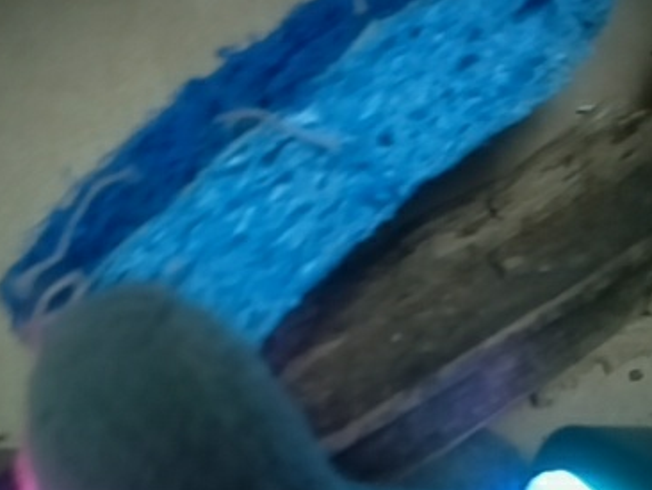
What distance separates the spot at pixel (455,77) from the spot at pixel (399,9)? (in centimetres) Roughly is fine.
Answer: 1 centimeter
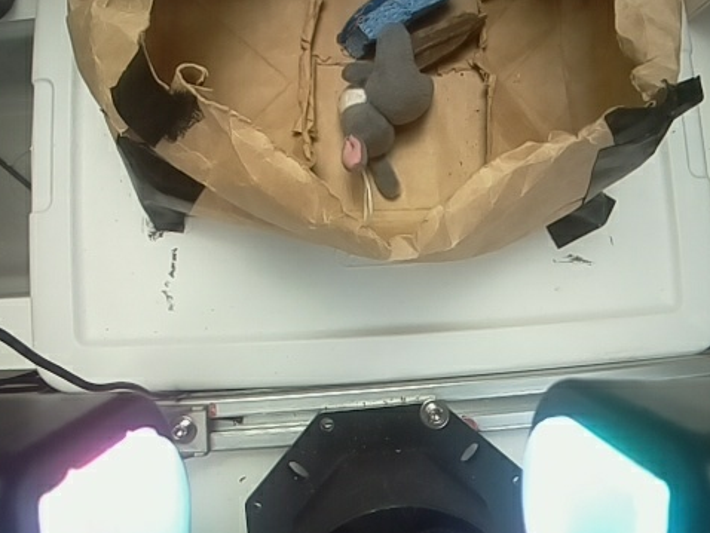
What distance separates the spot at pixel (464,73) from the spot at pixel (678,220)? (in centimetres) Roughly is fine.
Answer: 16 centimeters
